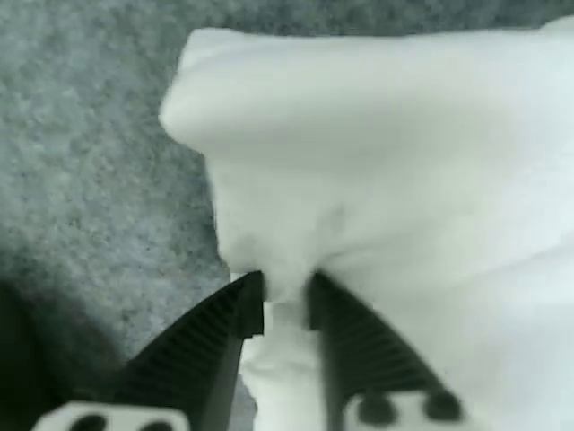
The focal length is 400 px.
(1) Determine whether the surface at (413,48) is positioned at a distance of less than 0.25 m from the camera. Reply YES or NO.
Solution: YES.
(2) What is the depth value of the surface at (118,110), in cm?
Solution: Estimated at 11.4 cm.
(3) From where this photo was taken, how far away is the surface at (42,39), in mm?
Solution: Around 110 mm.
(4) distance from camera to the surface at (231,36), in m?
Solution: Approximately 0.106 m.
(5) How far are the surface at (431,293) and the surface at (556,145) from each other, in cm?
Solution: Close to 5.2 cm.
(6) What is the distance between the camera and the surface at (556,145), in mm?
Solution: 105 mm, roughly.
